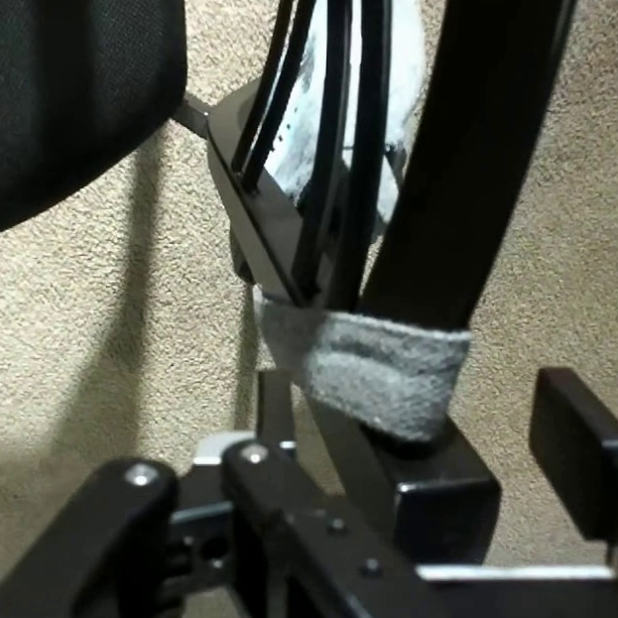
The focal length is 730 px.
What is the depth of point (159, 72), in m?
0.54
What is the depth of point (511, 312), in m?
1.12
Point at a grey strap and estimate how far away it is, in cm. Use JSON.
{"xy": [374, 367], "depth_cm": 16.8}
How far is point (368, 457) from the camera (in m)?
0.17
